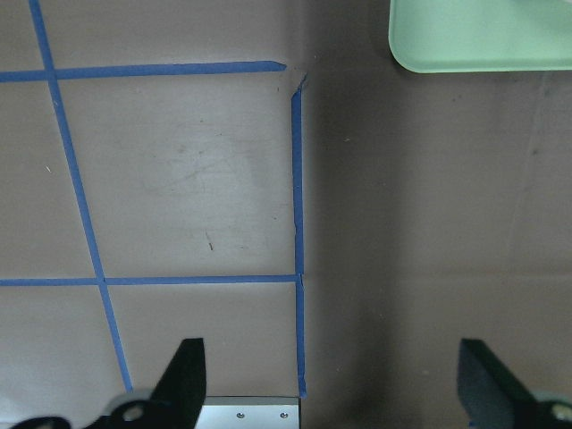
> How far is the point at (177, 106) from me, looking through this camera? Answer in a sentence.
I'd say 0.411m.
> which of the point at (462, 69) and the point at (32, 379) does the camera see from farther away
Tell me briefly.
The point at (32, 379).
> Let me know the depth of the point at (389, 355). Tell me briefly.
0.531m.
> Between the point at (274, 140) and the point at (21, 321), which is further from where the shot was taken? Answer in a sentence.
The point at (21, 321) is more distant.
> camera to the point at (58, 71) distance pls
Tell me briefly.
About 0.398m.
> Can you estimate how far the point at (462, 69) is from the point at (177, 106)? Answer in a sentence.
That's roughly 0.272m.
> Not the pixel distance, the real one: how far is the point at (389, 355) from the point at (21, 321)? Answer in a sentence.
They're about 0.466m apart.
